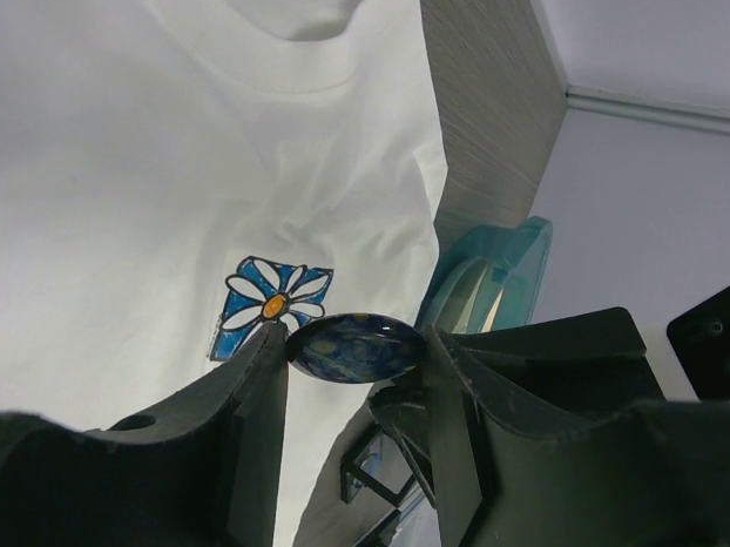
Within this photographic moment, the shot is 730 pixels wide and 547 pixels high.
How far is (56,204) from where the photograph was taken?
16.6cm

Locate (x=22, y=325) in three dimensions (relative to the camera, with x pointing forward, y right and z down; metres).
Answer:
(0.170, -0.128, 0.020)

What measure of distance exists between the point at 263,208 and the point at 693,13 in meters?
0.48

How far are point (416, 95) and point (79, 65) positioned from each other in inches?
8.89

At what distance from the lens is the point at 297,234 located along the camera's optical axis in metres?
0.28

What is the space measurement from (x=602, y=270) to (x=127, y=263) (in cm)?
76.6

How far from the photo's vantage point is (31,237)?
0.16 m

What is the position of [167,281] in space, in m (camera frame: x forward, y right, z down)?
(0.220, -0.095, 0.004)

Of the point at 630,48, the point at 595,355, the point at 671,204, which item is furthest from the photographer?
the point at 671,204

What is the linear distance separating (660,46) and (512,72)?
0.633 ft

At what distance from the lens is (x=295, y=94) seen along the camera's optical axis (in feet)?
0.79

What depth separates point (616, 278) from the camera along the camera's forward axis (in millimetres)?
765

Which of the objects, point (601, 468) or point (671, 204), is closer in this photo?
point (601, 468)

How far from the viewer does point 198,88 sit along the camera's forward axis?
197 mm

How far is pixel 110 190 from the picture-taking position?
181 mm

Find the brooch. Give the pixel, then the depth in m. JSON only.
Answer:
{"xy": [352, 348], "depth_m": 0.143}

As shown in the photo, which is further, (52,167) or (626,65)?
(626,65)

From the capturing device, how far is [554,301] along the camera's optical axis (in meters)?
0.81
